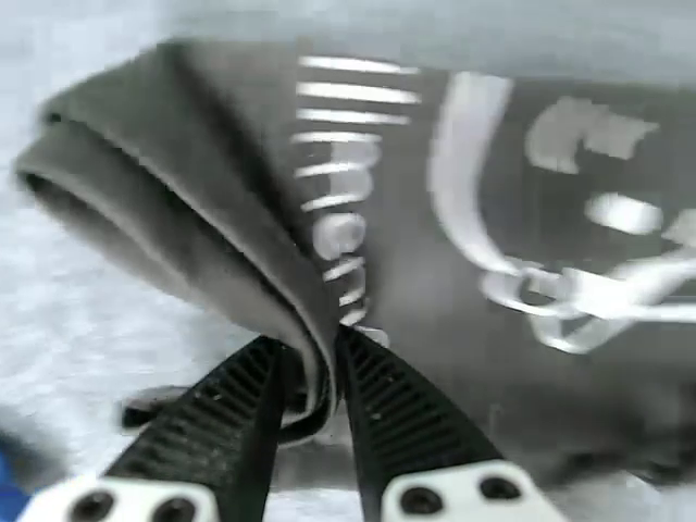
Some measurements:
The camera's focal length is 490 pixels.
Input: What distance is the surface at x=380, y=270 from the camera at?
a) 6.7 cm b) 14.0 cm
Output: b
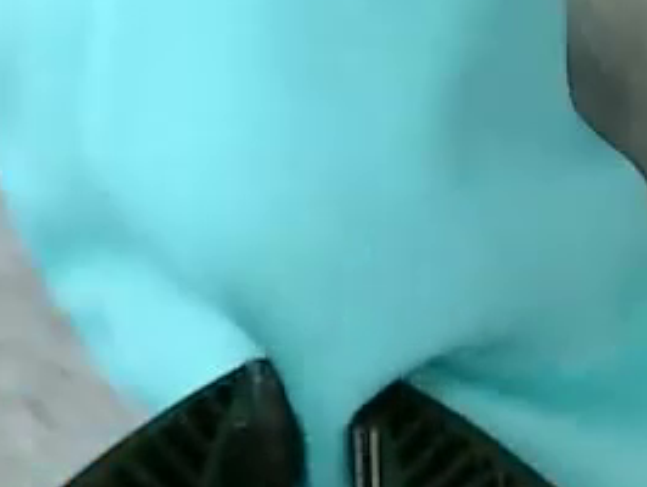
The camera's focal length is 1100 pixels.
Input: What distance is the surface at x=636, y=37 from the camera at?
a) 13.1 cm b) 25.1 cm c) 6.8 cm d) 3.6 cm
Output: b
